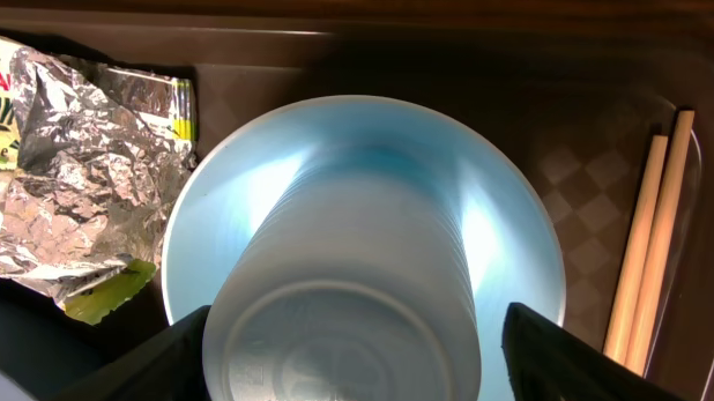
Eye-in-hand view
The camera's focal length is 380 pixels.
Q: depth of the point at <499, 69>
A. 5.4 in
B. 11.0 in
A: A.
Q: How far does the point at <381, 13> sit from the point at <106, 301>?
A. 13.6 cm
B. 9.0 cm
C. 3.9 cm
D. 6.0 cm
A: A.
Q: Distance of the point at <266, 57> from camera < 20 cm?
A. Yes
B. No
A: A.
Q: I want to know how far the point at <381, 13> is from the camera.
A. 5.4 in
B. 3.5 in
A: A.
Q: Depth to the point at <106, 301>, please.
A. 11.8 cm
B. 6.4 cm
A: A.
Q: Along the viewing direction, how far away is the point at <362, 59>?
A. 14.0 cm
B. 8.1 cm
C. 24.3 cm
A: A.
